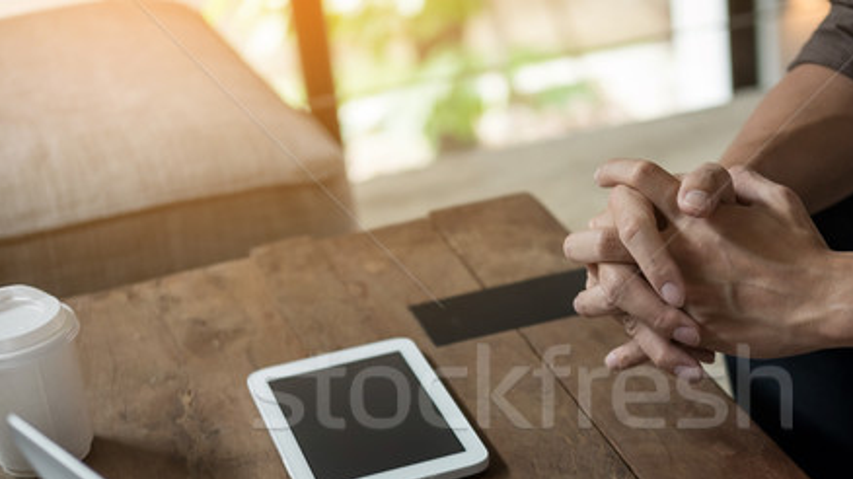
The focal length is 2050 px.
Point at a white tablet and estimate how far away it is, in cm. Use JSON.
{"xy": [365, 425], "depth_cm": 131.5}
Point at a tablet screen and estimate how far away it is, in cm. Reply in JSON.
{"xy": [363, 419], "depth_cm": 132.2}
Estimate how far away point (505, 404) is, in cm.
134.4
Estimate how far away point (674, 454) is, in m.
1.281
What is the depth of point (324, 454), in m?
1.289
